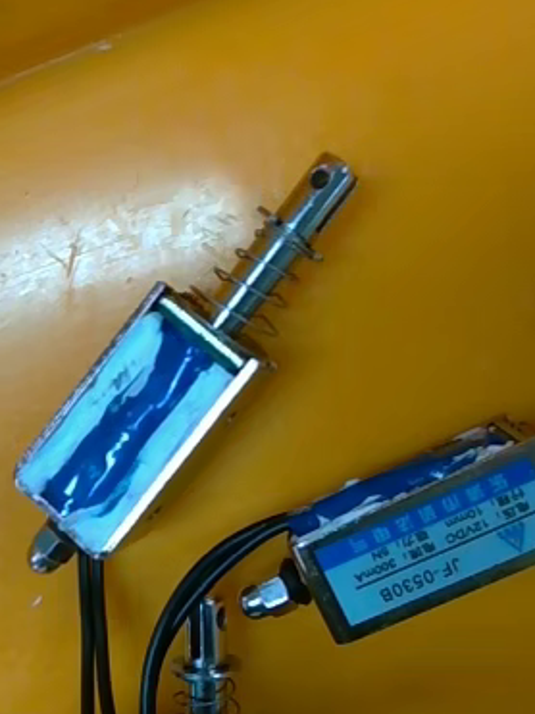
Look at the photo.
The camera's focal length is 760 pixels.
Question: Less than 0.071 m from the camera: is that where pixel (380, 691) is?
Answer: No.

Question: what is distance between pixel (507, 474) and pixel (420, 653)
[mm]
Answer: Close to 31 mm.

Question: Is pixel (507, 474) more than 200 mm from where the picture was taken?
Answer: No.

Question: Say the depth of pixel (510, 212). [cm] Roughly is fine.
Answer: Pixel (510, 212) sits about 10 cm away.

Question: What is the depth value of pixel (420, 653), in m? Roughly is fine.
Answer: Depth: 0.10 m.

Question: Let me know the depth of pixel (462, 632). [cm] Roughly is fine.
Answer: Roughly 10 cm from the viewpoint.

